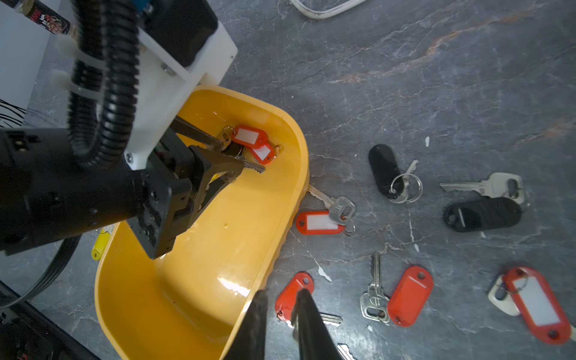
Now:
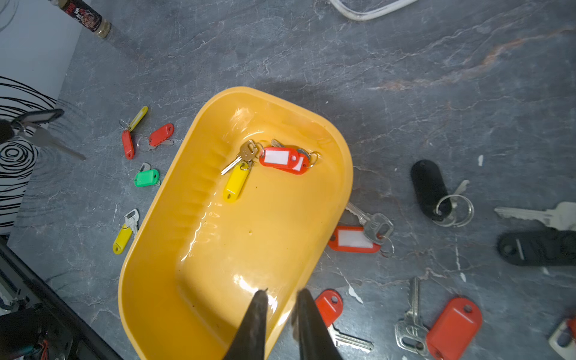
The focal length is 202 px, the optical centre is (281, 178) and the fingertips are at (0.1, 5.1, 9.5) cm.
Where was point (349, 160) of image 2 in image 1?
[305, 148]
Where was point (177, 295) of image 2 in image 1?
[158, 293]
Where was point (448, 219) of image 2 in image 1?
[401, 196]
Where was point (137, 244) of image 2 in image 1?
[112, 244]
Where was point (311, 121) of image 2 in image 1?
[270, 113]
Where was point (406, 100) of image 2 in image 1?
[362, 91]
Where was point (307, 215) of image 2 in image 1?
[275, 204]
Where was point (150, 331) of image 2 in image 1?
[128, 329]
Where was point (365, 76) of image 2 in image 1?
[325, 71]
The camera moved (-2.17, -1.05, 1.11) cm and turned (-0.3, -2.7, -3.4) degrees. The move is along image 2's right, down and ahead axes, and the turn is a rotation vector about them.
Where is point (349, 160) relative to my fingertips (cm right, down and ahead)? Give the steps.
Same point in image 1: (305, 148)
Lens distortion: small
With the camera's turn undone = (305, 148) rotated by (0.3, 2.7, 3.4) degrees = (317, 148)
Shift in x = 317 − 349 = -32 px
Pixels from centre = 317 − 281 = 36 px
Depth = (focal length × move right − pixels from centre × move ahead) ÷ shift = (202 × (-2.17) − 36 × 1.11) ÷ (-32) = (-438.34 − 39.96) ÷ (-32) = -478.3 ÷ (-32) = 14.9 cm
Right of the camera = (x − centre x) × depth ÷ focal length = (349 − 281) × 14.9 ÷ 202 = 5.0 cm
Down from the camera = (y − centre y) × depth ÷ focal length = (160 − 178) × 14.9 ÷ 202 = -1.3 cm
Offset = (right, down, depth) − fingertips = (5.0, -1.3, 14.9) − (0.1, 5.1, 9.5) = (4.9, -6.4, 5.4) cm
Would closing now pinch that exact spot? no
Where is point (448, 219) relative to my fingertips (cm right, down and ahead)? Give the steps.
Same point in image 1: (401, 196)
Lens distortion: small
With the camera's turn undone = (401, 196) rotated by (0.3, 2.7, 3.4) degrees = (413, 203)
Shift in x = 413 − 448 = -35 px
Pixels from centre = 413 − 281 = 132 px
Depth = (focal length × move right − pixels from centre × move ahead) ÷ shift = (202 × (-2.17) − 132 × 1.11) ÷ (-35) = (-438.34 − 146.52) ÷ (-35) = -584.86 ÷ (-35) = 16.7 cm
Right of the camera ≈ 13.8 cm
Down from the camera ≈ 3.1 cm
Offset = (right, down, depth) − fingertips = (13.8, 3.1, 16.7) − (0.1, 5.1, 9.5) = (13.7, -2.0, 7.2) cm
Would closing now pinch that exact spot? no
